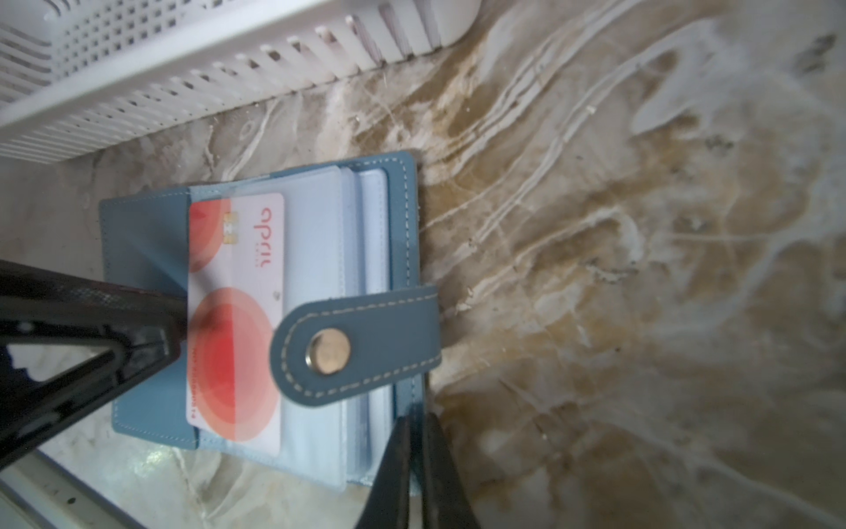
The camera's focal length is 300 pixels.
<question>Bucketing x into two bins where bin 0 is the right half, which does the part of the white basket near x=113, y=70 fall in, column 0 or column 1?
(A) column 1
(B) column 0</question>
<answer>A</answer>
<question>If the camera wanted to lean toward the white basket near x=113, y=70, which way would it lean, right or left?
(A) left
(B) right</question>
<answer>A</answer>
